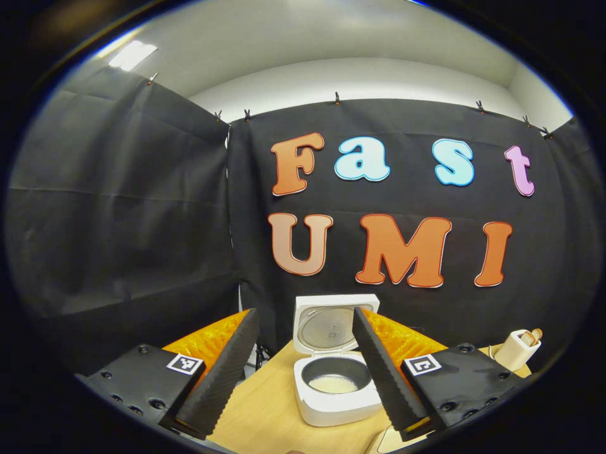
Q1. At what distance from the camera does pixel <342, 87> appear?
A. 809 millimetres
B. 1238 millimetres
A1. A. 809 millimetres

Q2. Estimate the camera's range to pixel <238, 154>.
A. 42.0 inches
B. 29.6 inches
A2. A. 42.0 inches

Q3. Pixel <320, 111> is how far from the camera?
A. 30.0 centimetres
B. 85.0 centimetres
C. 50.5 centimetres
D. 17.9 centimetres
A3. B. 85.0 centimetres

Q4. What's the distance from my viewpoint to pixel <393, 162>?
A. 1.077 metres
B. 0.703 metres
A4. B. 0.703 metres

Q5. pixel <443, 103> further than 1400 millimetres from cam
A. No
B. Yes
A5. A. No

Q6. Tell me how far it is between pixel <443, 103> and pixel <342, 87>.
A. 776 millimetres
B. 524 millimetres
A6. B. 524 millimetres

